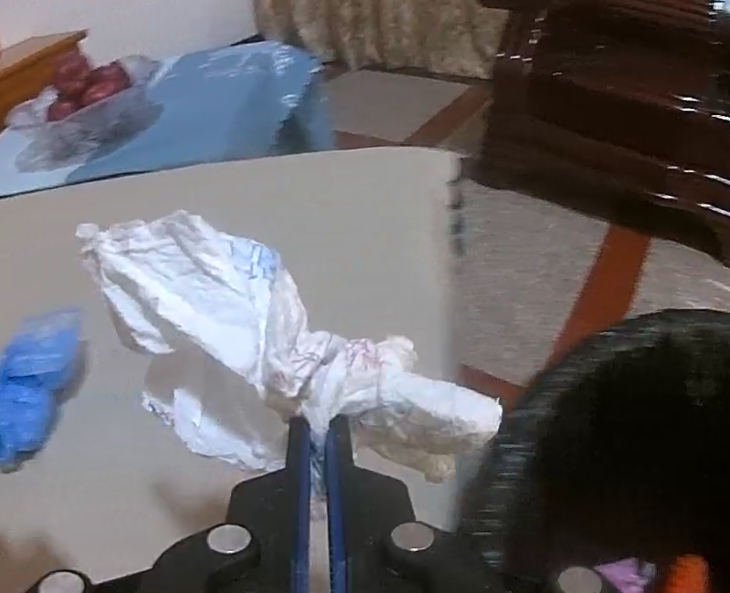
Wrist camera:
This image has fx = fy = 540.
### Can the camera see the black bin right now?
Yes

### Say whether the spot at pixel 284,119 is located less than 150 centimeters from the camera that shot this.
Yes

